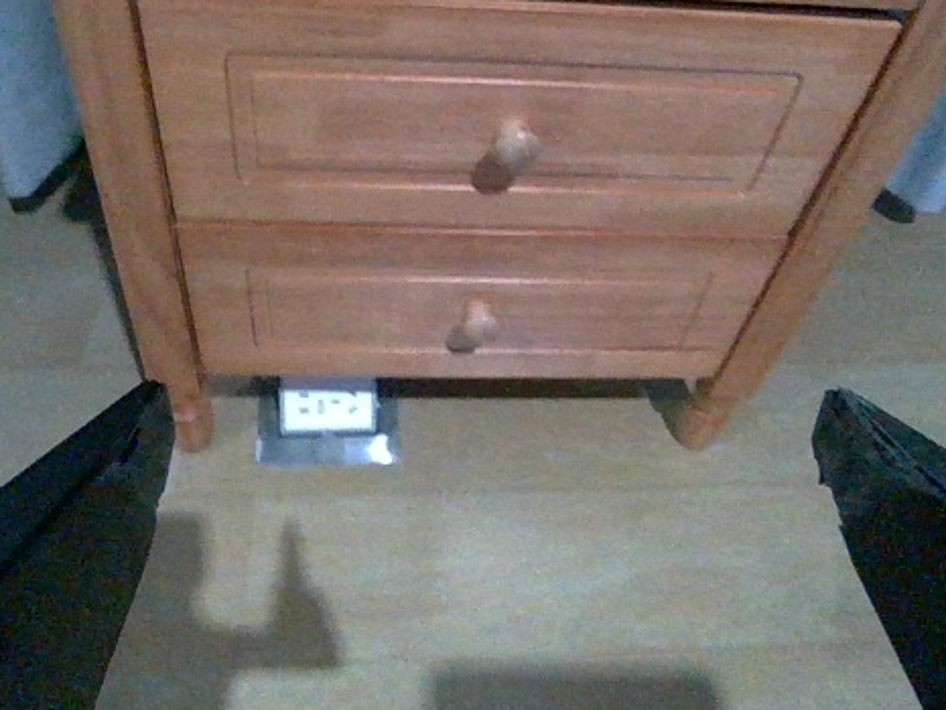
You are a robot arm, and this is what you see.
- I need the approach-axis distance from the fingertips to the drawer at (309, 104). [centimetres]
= 30.8
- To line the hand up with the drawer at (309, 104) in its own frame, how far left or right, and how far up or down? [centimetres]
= left by 6.3 and down by 7.1
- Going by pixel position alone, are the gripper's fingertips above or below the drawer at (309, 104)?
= below
